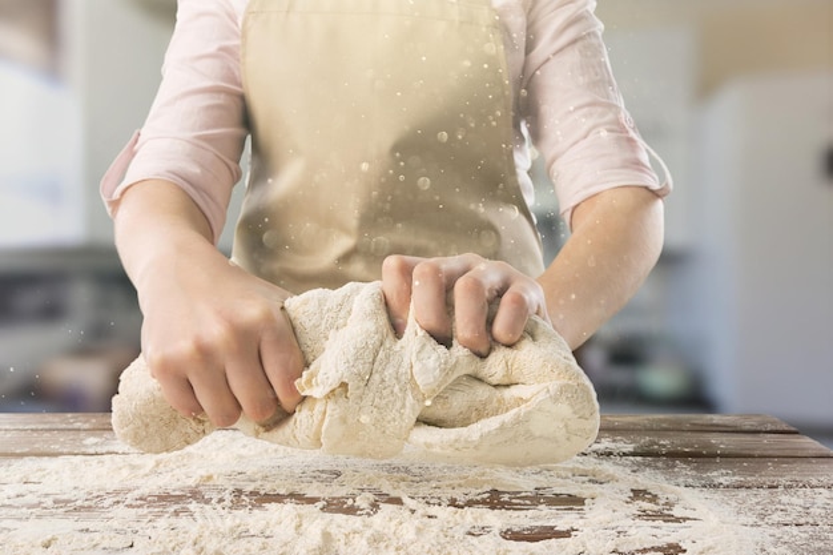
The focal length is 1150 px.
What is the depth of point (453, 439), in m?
0.627
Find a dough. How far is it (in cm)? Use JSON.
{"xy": [397, 390], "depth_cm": 63.3}
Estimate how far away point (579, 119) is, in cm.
90.4
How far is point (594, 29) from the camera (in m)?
0.931
